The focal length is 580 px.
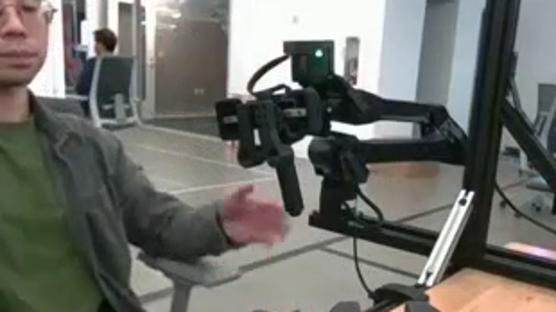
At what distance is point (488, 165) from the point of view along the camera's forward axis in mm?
751

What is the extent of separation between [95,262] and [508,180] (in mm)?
586

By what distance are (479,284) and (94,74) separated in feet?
13.369

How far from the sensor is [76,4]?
5.429 metres

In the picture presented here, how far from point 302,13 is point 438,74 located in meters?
1.349

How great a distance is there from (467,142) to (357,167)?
0.173 metres

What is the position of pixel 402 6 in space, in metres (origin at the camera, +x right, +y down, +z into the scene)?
(1.108, -1.304, 5.220)

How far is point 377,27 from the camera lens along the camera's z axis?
515.7 centimetres

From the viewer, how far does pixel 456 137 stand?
824 mm

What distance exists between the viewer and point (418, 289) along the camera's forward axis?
0.670m

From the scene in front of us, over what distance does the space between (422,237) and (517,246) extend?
138 millimetres

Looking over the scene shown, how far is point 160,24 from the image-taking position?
215.32 inches

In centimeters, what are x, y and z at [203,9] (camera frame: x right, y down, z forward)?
(-64.0, -127.9, 545.1)

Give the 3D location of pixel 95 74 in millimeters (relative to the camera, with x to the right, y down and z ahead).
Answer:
(-1286, -568, 4410)

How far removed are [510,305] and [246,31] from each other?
197.64 inches

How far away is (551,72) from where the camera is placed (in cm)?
487.3

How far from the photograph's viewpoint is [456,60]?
538.8 centimetres

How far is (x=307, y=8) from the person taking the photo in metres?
5.338
